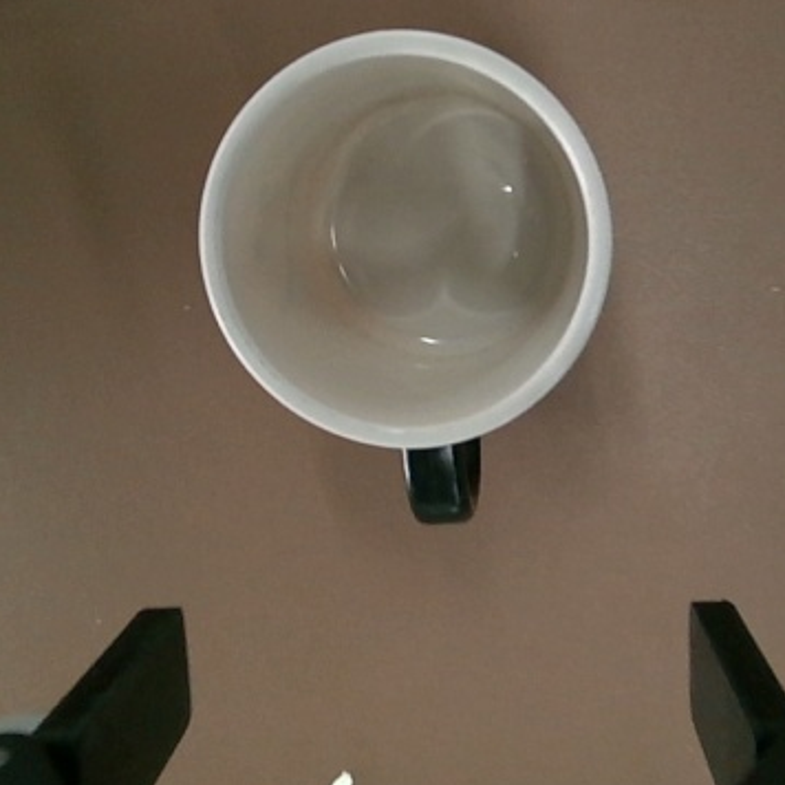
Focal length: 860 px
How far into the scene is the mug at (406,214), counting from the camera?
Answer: 11.2 inches
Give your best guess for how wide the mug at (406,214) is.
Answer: 3.9 inches
